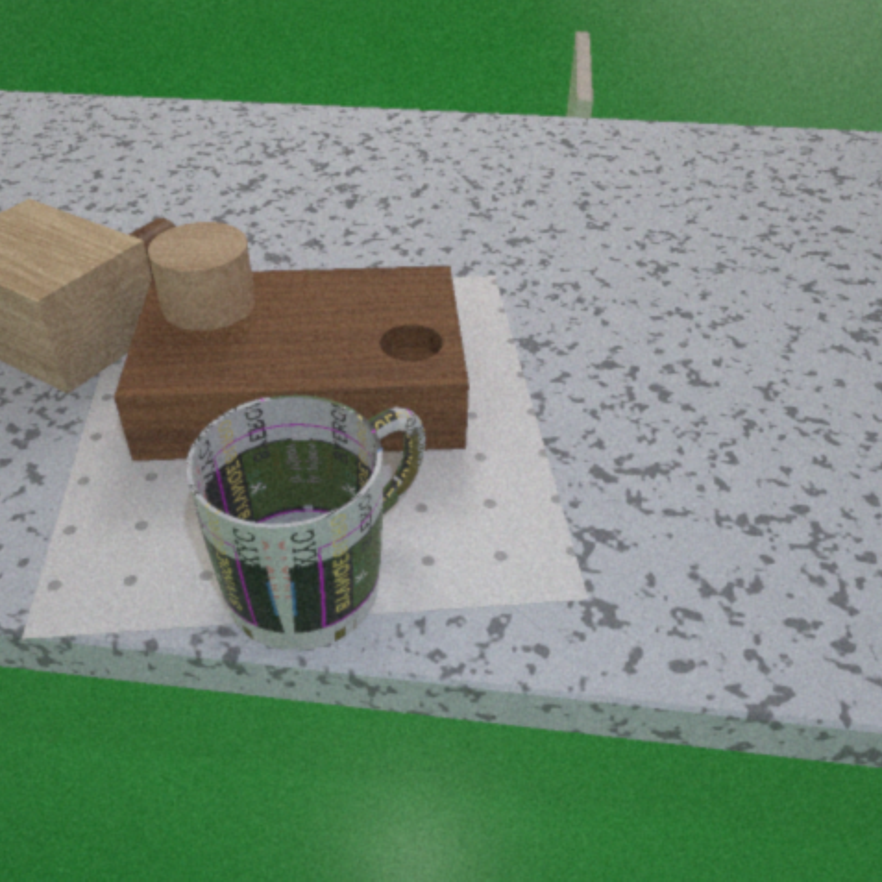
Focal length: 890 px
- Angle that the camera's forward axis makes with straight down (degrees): 48
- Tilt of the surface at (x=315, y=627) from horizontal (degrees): 85
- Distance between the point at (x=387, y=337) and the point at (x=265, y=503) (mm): 125
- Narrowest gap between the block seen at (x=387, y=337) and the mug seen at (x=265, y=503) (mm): 38
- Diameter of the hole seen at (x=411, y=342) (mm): 34
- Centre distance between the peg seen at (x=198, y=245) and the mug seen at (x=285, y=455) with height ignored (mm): 181
